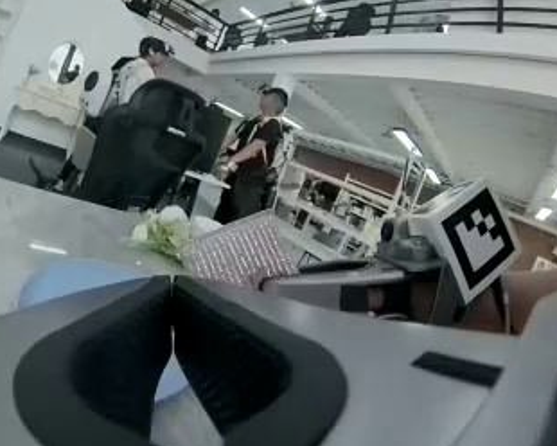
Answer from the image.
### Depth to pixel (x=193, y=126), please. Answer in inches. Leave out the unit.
38.0

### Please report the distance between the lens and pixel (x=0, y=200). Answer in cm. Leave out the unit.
37.0

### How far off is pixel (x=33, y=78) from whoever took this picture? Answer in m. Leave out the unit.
1.988

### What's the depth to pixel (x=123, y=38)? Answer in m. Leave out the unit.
2.669

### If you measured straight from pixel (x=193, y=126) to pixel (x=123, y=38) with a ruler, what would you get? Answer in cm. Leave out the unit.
317.8

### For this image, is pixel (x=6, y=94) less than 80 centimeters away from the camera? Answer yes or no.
no

